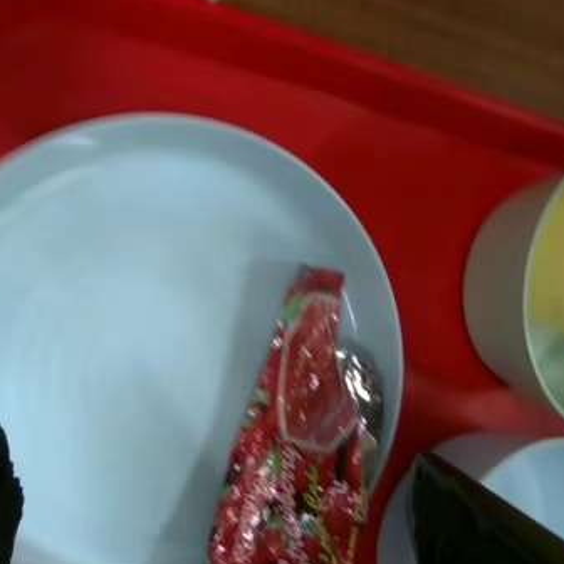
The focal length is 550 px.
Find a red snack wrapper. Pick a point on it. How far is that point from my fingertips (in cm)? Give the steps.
Where the fingertips would meet: pixel (208, 480), depth ≈ 9.5 cm
Red snack wrapper: pixel (292, 501), depth ≈ 20.6 cm
Forward = object depth − fingertip depth = 20.6 − 9.5 = 11.1 cm
Right of the fingertips ≈ 3.1 cm
Down from the fingertips ≈ 4.7 cm
Straight-line distance = √(forward² + right² + down²) = √(11.1² + 3.1² + 4.7²) = 12.4 cm
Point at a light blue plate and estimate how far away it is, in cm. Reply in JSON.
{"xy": [99, 271], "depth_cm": 19.8}
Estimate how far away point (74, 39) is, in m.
0.19
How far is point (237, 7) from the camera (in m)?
0.21
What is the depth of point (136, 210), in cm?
20.0
